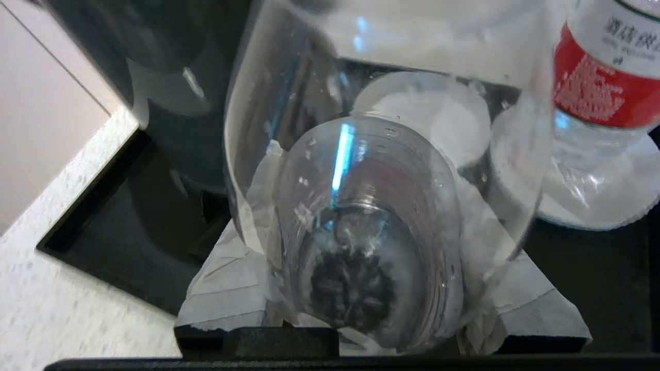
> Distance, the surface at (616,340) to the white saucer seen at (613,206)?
Approx. 7.8 centimeters
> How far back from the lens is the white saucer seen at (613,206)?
Approx. 20.3 centimeters
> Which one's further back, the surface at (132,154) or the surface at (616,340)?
The surface at (132,154)
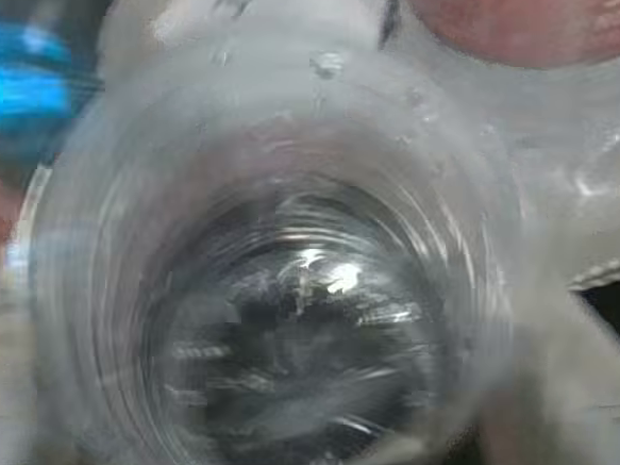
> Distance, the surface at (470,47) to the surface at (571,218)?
Approx. 6.5 centimeters
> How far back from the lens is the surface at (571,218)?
Approx. 20.3 centimeters
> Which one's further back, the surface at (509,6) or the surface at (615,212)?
The surface at (615,212)
